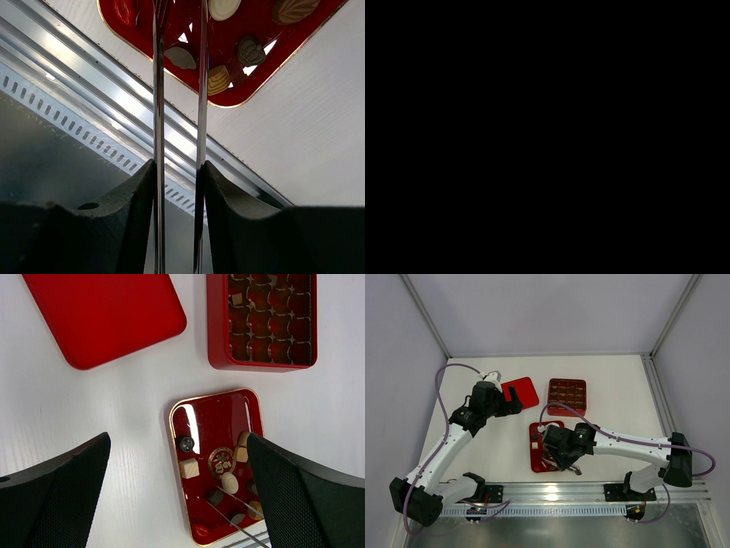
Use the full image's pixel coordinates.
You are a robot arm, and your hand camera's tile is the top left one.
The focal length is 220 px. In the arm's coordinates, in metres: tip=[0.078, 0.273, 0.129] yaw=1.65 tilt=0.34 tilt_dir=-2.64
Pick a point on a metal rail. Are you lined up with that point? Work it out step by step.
Metal rail: at (114, 108)
Spot straight below the gripper: (196, 96)
Offset right in the image ≈ -0.099 m
Offset up in the image ≈ -0.020 m
Image right, in the arm's axes = (cos(yaw), sin(yaw)) = (cos(1.65), sin(1.65)) = (-0.079, 0.997)
Image up, in the arm's axes = (-sin(yaw), cos(yaw)) = (-0.997, -0.079)
Move = offset right * image right + offset up * image up = -0.099 * (-0.079, 0.997) + (-0.020) * (-0.997, -0.079) = (0.028, -0.097) m
New position = tip + move = (0.078, 0.273) + (0.028, -0.097) = (0.106, 0.176) m
Length of the move = sqrt(0.028^2 + (-0.097)^2) = 0.101 m
Lined up (within 0.02 m)? 0.101 >= 0.02, so no
